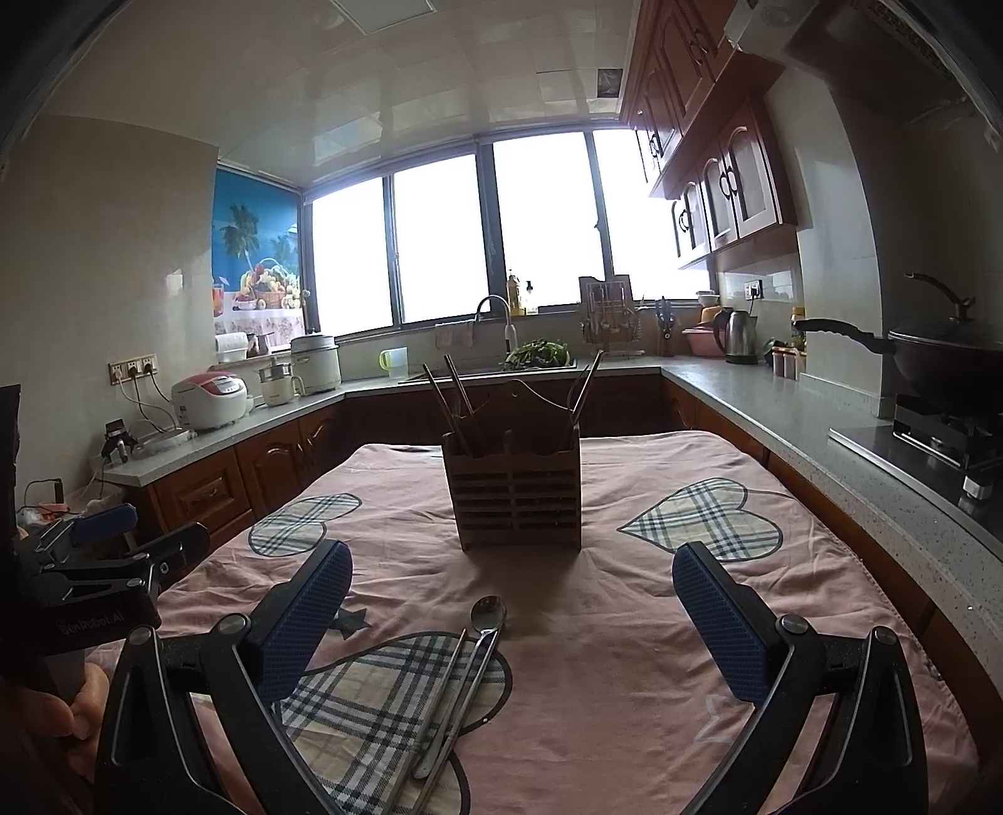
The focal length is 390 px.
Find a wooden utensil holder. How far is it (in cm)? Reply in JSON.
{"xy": [509, 499], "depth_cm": 42.1}
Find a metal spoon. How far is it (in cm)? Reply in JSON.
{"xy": [489, 612], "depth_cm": 31.1}
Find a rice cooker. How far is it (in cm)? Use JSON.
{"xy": [315, 352], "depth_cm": 176.7}
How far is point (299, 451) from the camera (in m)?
1.411
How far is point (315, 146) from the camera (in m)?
1.651
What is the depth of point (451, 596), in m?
0.357
